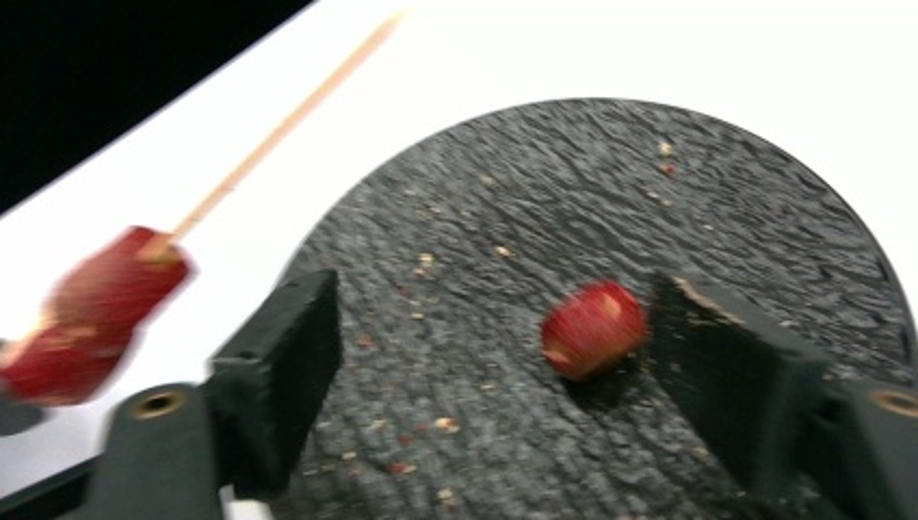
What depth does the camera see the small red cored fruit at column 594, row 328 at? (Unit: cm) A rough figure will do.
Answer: 14 cm
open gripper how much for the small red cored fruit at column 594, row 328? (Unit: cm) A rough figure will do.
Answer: 2 cm
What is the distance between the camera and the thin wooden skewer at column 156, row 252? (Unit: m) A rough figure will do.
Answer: 0.11 m
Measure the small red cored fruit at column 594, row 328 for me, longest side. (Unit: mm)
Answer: 33 mm
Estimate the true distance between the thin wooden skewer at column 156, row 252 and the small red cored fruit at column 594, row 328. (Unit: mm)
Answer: 117 mm
